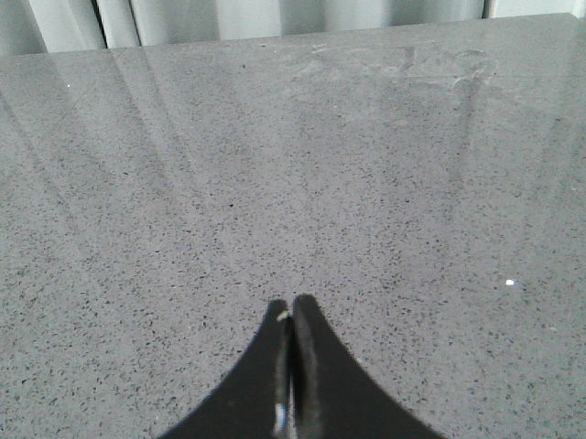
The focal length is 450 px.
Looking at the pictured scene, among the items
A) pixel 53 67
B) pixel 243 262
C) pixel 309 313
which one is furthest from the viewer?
pixel 53 67

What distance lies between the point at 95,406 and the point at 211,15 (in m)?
0.612

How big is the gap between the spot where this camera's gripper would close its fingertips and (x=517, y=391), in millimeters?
185

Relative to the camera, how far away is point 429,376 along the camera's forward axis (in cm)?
25.4

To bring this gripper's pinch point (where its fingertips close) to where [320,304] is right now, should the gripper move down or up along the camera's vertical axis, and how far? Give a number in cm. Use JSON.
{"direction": "down", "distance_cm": 3.1}

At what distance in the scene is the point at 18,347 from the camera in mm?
296

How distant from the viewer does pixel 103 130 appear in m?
0.517

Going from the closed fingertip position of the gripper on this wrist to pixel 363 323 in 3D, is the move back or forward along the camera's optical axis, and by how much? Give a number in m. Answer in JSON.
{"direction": "forward", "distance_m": 0.168}

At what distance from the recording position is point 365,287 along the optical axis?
0.306 meters

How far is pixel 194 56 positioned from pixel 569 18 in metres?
0.538

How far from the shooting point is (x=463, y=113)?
0.471 m

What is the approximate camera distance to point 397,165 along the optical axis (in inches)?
16.22

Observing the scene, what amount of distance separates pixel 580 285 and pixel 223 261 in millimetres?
240

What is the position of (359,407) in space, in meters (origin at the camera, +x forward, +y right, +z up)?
(0.068, 0.010, -0.030)

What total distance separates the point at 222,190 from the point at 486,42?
0.430m

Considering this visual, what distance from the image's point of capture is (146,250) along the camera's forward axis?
35.6 centimetres

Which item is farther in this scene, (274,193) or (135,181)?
(135,181)

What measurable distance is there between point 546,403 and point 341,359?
0.690 feet

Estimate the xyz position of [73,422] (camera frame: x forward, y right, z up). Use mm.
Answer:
(253, -120, -119)

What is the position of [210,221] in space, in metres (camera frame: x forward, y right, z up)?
(0.375, -0.067, -0.011)

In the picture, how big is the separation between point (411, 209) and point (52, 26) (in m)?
0.659

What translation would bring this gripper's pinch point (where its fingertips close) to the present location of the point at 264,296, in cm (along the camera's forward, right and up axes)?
(19.2, -2.1, -2.8)

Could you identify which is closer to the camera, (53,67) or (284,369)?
(284,369)

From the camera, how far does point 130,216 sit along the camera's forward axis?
1.281ft

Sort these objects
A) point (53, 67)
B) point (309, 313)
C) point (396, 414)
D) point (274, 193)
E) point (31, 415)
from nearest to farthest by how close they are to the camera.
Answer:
point (396, 414)
point (309, 313)
point (31, 415)
point (274, 193)
point (53, 67)

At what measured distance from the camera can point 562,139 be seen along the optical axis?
1.371ft
